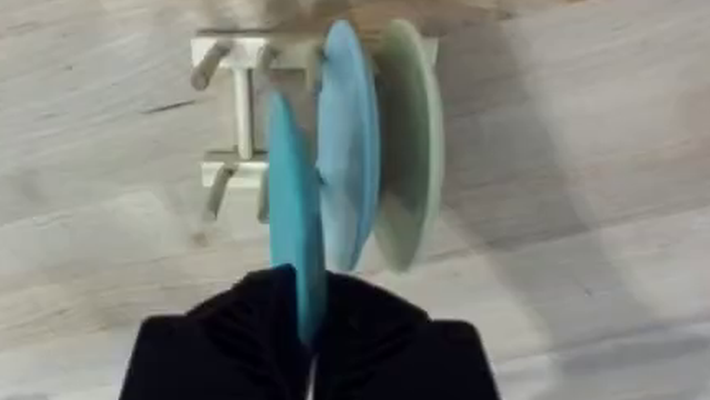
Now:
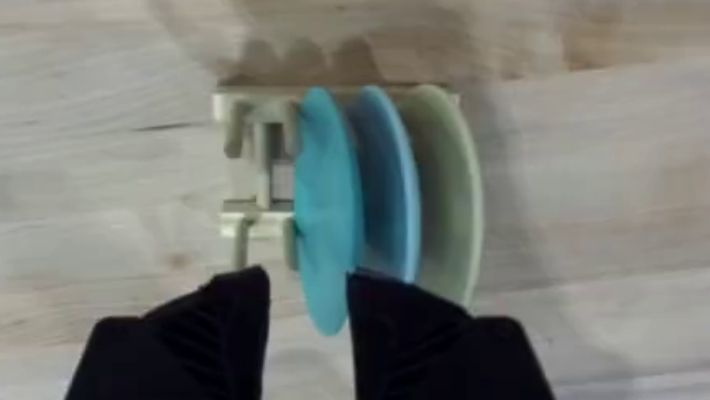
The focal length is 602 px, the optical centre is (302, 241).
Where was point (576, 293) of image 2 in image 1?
[611, 238]
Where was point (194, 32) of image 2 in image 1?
[189, 9]
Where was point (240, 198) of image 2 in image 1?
moved
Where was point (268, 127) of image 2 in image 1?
moved
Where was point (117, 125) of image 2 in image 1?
[129, 109]
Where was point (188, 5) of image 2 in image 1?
out of view
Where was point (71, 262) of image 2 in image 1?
[102, 248]
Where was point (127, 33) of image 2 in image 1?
[127, 18]
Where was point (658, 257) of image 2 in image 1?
[694, 191]
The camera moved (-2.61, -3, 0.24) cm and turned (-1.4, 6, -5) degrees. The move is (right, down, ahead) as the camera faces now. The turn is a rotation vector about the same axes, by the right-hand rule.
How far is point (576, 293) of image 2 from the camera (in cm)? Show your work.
Match in image 1: (611, 238)
Lens distortion: small
Corrected for the turn = (611, 238) rotated by (1.4, -6, 5) degrees = (535, 247)
Shift in y = 247 - 293 = -46 px
Pixels from centre = 247 - 241 = 6 px
Depth = (focal length * move down - pixels from centre * move ahead) / shift = (602 * (-3) - 6 * 0.24) / (-46) = (-1806 - 1.44) / (-46) = -1807.44 / (-46) = 39.3 cm
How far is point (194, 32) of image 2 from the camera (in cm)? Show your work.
Match in image 1: (189, 9)
Lens distortion: small
Corrected for the turn = (189, 9) rotated by (1.4, -6, 5) degrees = (143, -26)
Shift in y = -26 - 32 = -58 px
Pixels from centre = -26 - 241 = -267 px
Depth = (focal length * move down - pixels from centre * move ahead) / shift = (602 * (-3) - (-267) * 0.24) / (-58) = (-1806 - (-64.08)) / (-58) = -1741.92 / (-58) = 30.0 cm
